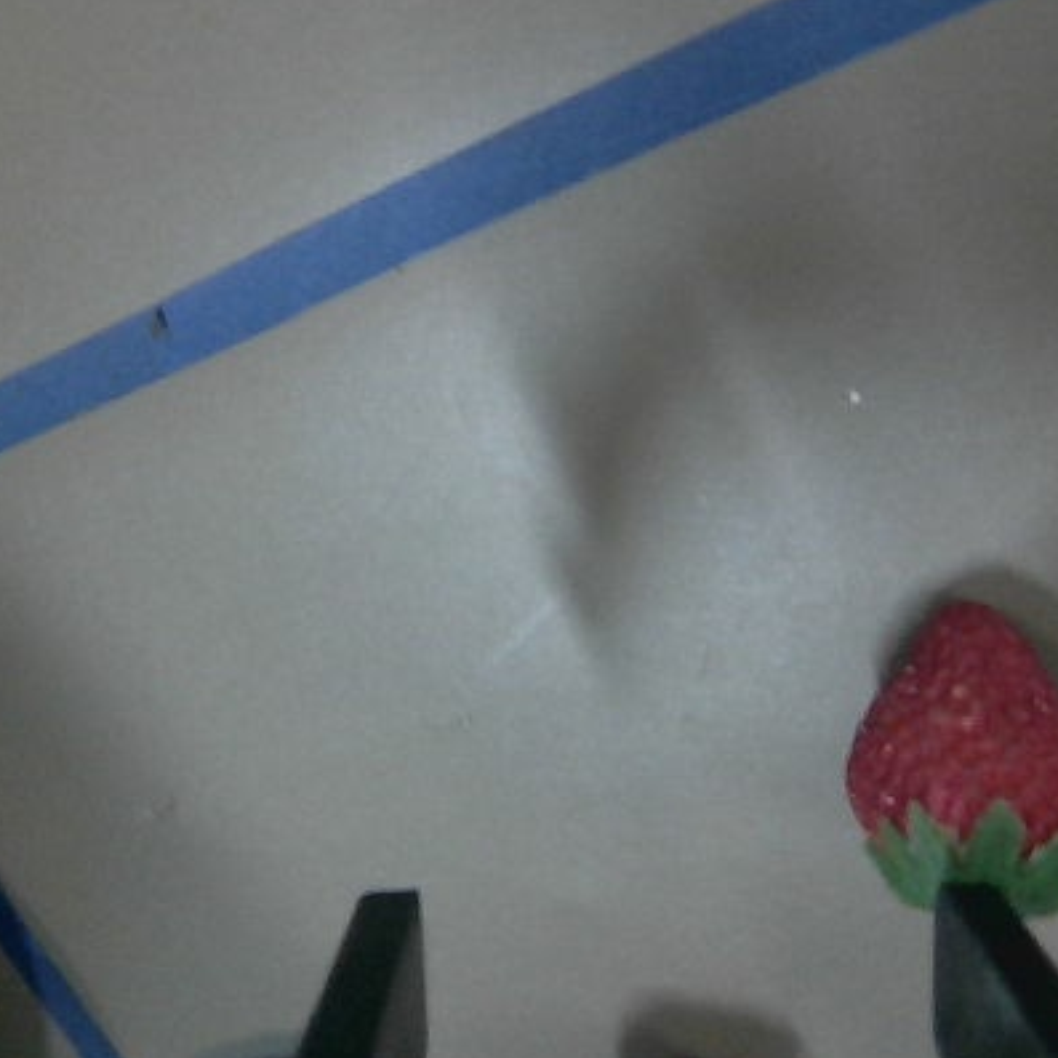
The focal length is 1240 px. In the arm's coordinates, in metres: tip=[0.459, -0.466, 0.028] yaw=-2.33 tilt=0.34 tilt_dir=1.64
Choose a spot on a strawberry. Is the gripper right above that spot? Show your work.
Strawberry: pixel (979, 766)
Going straight down, the gripper lands at: (712, 804)
Offset right in the image ~ 0.035 m
Offset up in the image ~ 0.027 m
Image right, in the arm's axes = (cos(yaw), sin(yaw)) = (cos(-2.33), sin(-2.33)) = (-0.688, -0.725)
Image up, in the arm's axes = (-sin(yaw), cos(yaw)) = (0.725, -0.688)
Move = offset right * image right + offset up * image up = 0.035 * (-0.688, -0.725) + 0.027 * (0.725, -0.688) = (-0.005, -0.044) m
Goal = tip + move = (0.459, -0.466) + (-0.005, -0.044) = (0.454, -0.510) m
Distance to move = sqrt((-0.005)**2 + (-0.044)**2) = 0.044 m
Lined up (within 0.02 m)? 0.044 >= 0.02, so no
